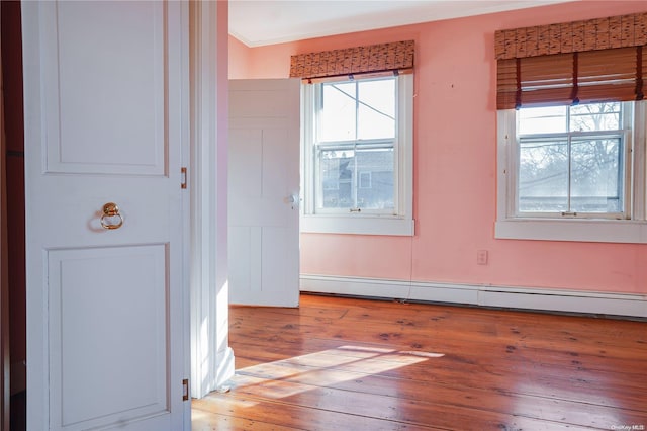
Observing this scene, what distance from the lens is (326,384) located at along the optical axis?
6.25 feet

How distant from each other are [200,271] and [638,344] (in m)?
2.62

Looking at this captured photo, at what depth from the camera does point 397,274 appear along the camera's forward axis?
138 inches

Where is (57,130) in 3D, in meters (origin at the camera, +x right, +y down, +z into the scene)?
(-0.83, -0.27, 1.22)

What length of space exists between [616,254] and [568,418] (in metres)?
1.91

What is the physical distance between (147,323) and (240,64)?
2973 millimetres

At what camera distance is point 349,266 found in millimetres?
3648

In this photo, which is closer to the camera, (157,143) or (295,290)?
(157,143)

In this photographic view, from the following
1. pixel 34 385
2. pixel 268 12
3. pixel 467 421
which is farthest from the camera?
pixel 268 12

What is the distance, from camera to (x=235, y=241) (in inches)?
132

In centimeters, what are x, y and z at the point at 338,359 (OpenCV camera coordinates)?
(8, 81, 221)

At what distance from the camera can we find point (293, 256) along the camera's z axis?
325 cm

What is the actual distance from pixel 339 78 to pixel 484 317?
7.76 feet

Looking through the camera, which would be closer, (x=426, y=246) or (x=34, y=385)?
(x=34, y=385)

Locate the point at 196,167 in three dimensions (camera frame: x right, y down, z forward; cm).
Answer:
(-55, -21, 169)

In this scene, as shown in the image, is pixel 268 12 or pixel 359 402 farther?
pixel 268 12

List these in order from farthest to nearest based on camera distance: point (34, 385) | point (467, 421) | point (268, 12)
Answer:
point (268, 12) > point (467, 421) > point (34, 385)

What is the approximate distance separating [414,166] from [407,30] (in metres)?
1.19

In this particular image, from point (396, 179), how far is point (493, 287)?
1.21 m

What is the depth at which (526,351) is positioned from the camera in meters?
2.31

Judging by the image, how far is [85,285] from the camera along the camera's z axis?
1285mm

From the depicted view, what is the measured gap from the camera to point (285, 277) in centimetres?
327

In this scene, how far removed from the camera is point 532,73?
3.08 m
